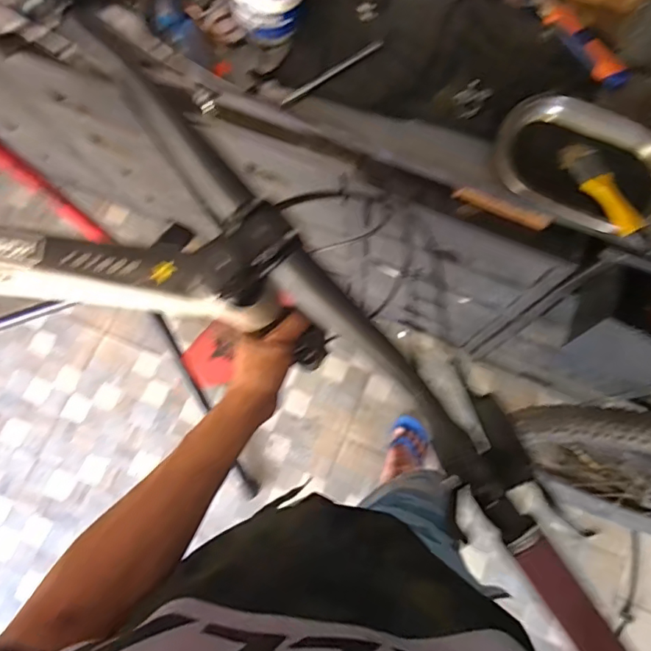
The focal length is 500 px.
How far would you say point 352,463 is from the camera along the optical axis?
1.38 meters

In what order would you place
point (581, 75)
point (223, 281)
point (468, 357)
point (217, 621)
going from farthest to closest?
point (468, 357) > point (581, 75) > point (223, 281) > point (217, 621)

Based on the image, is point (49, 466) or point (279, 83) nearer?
point (279, 83)

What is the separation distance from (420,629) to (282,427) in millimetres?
1164

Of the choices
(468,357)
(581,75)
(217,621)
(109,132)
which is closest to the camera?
(217,621)

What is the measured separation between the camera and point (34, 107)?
3.451 feet

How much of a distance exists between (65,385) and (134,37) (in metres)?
1.32

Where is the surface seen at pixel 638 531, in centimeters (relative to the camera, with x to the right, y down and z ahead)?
(79.7, 52.3, 124.9)

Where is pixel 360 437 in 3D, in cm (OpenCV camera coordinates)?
(10.0, 31.3, 140.2)

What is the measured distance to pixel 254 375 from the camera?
0.51 m

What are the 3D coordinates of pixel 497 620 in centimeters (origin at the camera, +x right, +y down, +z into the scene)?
(9.8, 16.7, 28.4)

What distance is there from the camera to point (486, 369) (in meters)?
1.41

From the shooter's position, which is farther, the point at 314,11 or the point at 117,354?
the point at 117,354

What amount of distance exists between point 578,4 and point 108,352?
55.17 inches

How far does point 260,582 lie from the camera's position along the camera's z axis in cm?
33.6

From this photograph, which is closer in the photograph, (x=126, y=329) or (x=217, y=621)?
(x=217, y=621)

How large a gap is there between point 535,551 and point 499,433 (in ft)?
0.26

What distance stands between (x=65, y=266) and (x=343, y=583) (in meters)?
0.34

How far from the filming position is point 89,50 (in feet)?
1.25

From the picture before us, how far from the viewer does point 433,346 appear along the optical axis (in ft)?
4.58

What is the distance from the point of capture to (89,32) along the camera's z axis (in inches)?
14.52

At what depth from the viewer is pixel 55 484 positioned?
1.44 meters

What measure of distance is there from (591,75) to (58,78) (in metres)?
0.93
